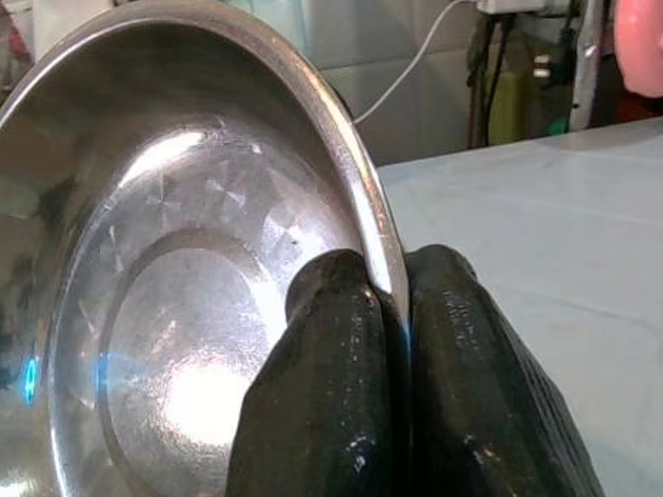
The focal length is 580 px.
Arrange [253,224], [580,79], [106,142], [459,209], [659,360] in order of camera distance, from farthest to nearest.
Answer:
[580,79] > [459,209] > [659,360] > [106,142] > [253,224]

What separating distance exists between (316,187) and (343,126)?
0.132 ft

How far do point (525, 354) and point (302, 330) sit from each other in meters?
0.027

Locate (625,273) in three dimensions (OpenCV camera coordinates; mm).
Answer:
(163, 14, 315)

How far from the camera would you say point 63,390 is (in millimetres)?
181

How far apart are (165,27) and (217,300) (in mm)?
64

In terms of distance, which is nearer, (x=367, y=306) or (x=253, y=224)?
(x=367, y=306)

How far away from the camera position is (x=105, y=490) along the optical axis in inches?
6.57

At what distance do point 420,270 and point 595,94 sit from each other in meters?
0.522

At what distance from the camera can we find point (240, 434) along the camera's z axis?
0.063m

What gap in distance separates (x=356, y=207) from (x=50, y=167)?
0.404 feet

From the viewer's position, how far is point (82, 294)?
18.1 cm

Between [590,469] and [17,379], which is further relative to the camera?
[17,379]

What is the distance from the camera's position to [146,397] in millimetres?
160

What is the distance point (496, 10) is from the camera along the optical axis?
566mm

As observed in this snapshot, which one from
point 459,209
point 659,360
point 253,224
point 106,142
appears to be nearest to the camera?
point 253,224

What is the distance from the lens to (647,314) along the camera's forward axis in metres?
0.279

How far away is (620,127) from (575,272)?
0.260m

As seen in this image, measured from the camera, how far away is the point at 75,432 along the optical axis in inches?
6.95

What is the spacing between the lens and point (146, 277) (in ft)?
0.546

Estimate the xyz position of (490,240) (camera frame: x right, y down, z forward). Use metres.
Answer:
(0.103, -0.005, 0.372)

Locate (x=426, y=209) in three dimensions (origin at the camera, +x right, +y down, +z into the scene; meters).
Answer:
(0.071, -0.029, 0.430)

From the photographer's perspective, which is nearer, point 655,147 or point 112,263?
point 112,263
